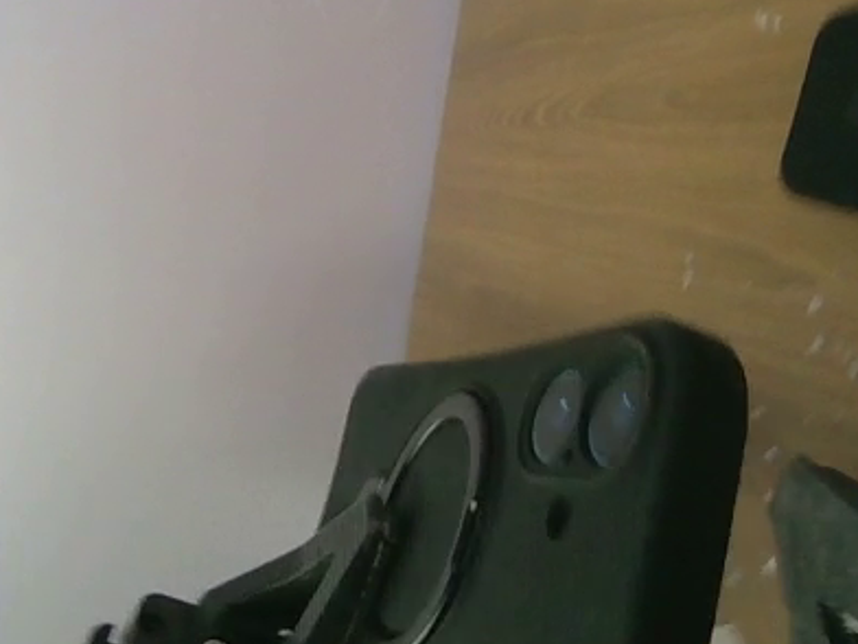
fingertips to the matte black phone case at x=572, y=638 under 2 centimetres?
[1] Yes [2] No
2
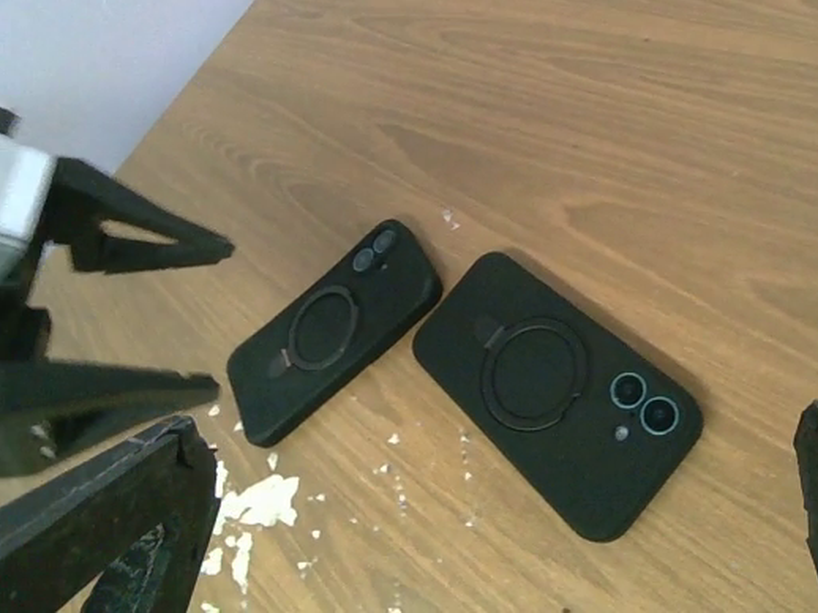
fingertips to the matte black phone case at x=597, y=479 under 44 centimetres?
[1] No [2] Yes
2
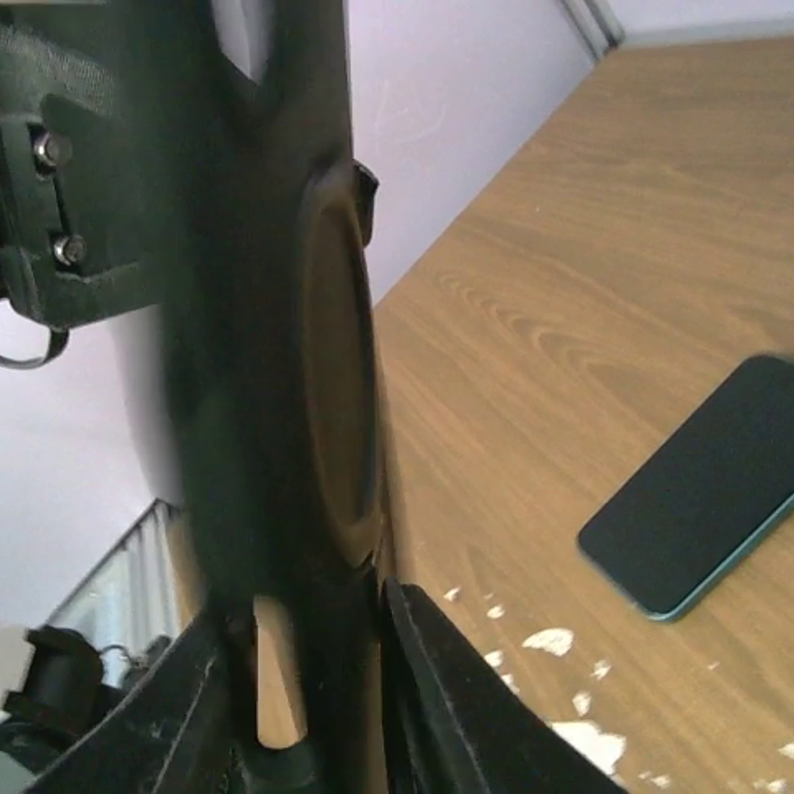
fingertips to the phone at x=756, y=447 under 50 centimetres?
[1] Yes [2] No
1
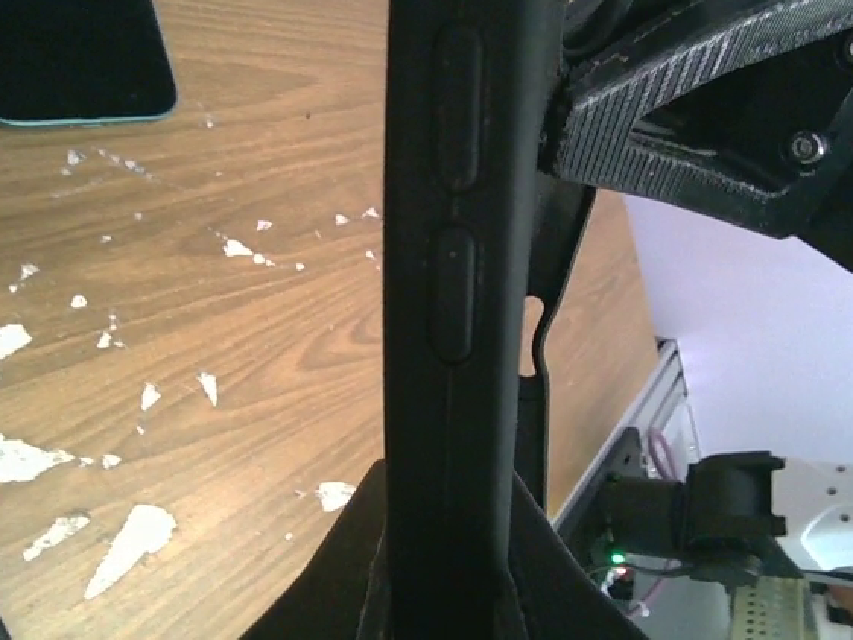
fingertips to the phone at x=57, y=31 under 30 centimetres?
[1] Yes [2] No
1
